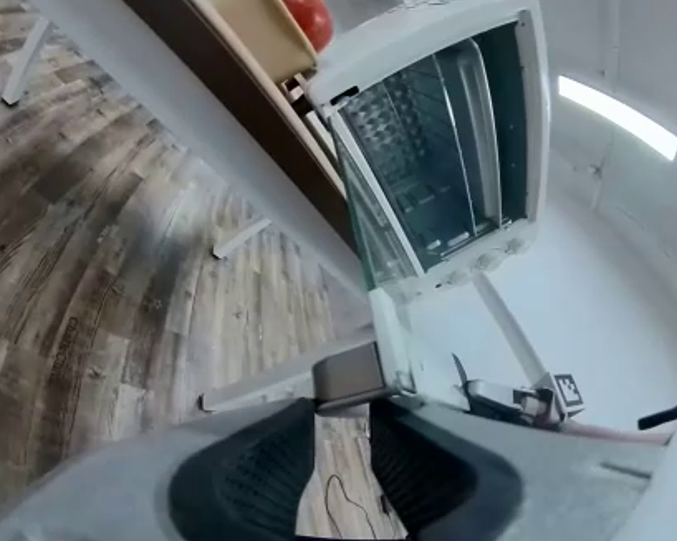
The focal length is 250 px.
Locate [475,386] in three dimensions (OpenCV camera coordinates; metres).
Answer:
(0.178, 0.150, 0.281)

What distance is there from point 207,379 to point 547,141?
107.0 cm

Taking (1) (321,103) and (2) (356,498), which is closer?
(1) (321,103)

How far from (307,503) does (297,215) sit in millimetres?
1219

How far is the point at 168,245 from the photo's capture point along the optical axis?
35.50 inches

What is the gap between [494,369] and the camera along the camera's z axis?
2188 millimetres

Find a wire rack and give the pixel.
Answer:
(417,134)

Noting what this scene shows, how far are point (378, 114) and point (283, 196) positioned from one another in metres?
0.343

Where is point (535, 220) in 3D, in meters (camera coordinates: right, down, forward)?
(0.348, -0.090, 0.370)

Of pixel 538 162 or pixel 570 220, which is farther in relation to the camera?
pixel 570 220

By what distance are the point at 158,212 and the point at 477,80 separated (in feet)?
3.794

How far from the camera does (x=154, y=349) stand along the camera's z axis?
0.659 m

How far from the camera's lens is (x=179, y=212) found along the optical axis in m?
1.043

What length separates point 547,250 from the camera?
7.561 feet

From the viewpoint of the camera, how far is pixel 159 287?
78.8 centimetres

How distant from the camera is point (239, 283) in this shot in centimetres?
121.4

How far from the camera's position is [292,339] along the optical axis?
1.390 meters

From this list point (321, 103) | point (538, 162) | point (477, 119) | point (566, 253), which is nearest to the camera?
point (321, 103)
